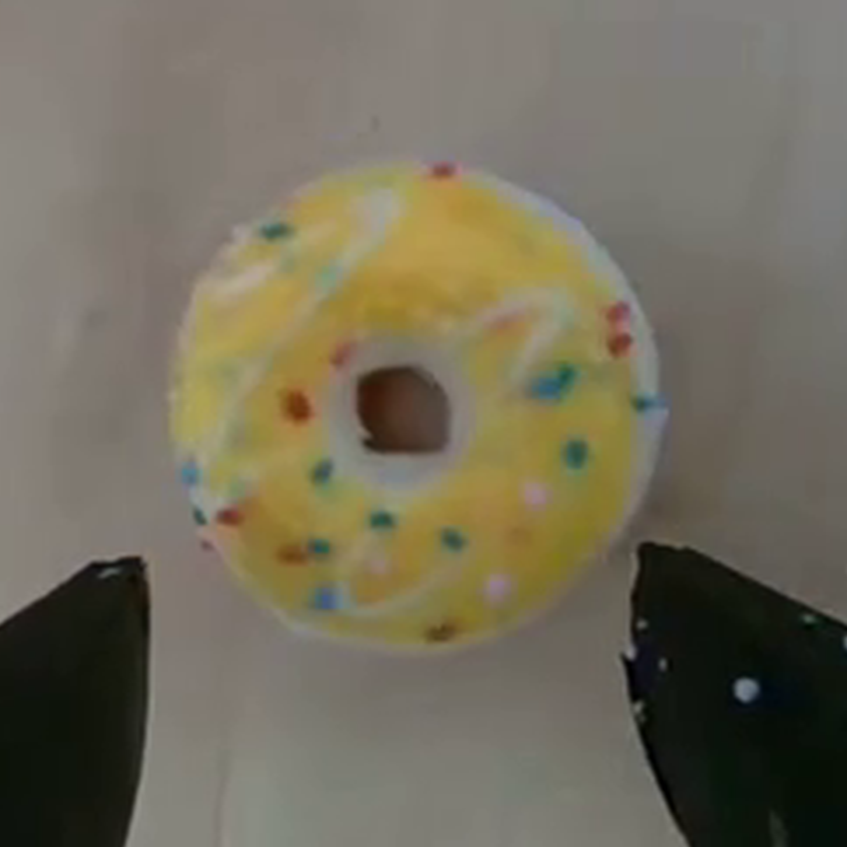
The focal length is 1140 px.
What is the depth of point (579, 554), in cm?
10.5
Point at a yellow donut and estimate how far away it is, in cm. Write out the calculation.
Location: (418, 267)
Opposite edges: (237, 576), (583, 230)
Apparent span = sqrt((583 - 237)^2 + (576 - 230)^2) = 489 px
Physical span: about 4.7 cm
Depth = focal length * physical span / apparent span = 1140 * 4.7 / 489 = 11.0 cm
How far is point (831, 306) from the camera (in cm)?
11.1
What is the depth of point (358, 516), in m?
0.107
